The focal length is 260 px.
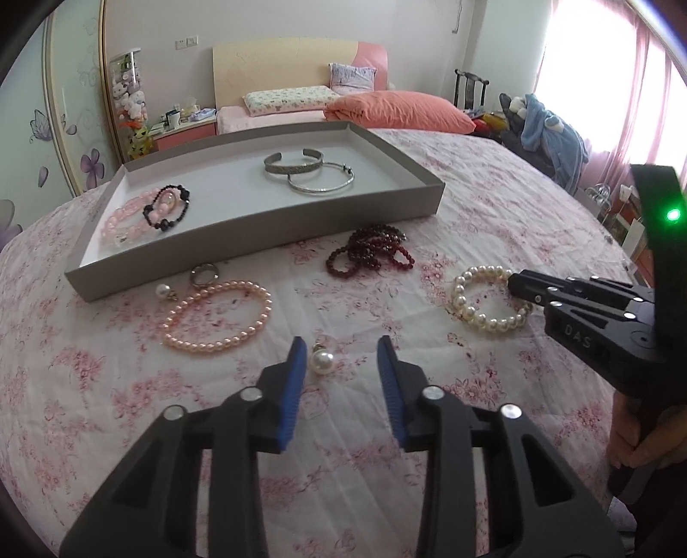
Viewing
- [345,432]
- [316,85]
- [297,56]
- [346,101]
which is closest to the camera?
[345,432]

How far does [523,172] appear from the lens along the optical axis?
1.313ft

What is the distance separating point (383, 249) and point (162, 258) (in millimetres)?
158

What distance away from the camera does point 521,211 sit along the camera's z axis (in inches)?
10.95

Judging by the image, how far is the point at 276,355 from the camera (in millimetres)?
136

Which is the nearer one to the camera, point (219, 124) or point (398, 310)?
point (398, 310)

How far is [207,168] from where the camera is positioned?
273 millimetres

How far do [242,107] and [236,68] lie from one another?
0.36 m

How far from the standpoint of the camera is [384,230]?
210 millimetres

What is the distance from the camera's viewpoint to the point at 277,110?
4.671ft

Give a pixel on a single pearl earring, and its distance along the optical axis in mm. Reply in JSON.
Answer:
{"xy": [321, 361], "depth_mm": 130}

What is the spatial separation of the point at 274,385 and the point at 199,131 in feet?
6.35

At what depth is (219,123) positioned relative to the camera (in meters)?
1.39

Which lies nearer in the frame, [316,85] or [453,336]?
[453,336]

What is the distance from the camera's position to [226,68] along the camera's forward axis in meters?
1.33

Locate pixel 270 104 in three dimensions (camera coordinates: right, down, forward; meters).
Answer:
(-0.468, -1.139, 1.385)

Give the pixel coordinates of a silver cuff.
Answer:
(293, 163)

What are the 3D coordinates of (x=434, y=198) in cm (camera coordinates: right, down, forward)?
(8.3, -7.3, 21.9)

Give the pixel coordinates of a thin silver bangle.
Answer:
[321,185]

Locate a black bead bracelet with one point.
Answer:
[166, 208]

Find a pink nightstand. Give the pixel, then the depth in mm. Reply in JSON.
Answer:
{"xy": [185, 131], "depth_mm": 1344}

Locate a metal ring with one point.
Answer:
(205,273)

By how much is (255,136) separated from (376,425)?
34.3cm
